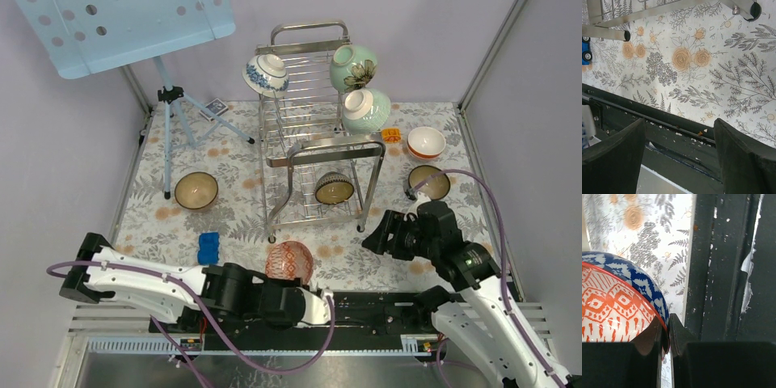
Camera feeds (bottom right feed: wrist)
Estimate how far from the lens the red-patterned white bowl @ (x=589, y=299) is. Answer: About 0.157 metres from the camera.
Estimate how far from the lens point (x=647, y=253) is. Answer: About 0.316 metres from the camera.
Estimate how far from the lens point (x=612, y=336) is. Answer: About 0.169 metres from the camera.
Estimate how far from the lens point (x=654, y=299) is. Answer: About 0.108 metres from the camera.
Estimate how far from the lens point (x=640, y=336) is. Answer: About 0.091 metres from the camera.
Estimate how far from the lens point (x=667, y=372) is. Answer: About 0.371 metres from the camera.
